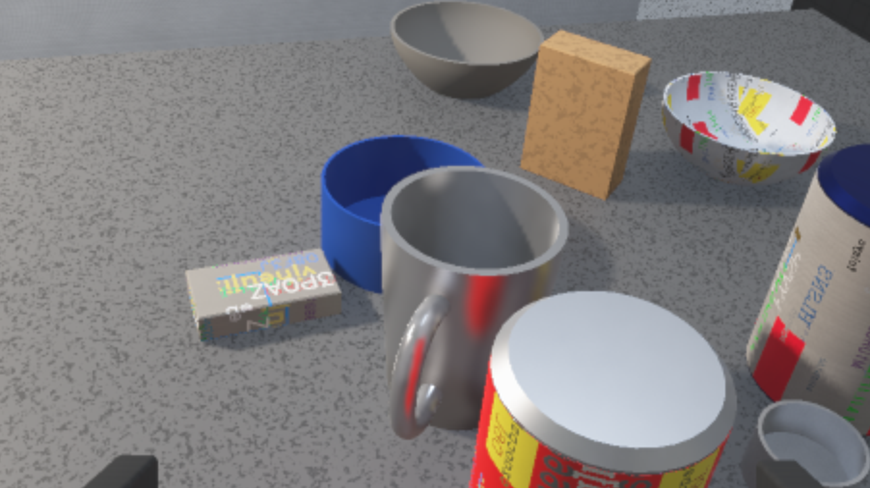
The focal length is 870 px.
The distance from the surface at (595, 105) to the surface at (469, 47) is 18.7cm.
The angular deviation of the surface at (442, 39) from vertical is 39°.
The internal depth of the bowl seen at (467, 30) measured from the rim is 3.6cm.
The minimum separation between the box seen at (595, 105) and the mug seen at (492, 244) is 14.1cm.
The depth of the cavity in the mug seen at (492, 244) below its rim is 8.5cm.
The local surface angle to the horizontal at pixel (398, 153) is 90°.
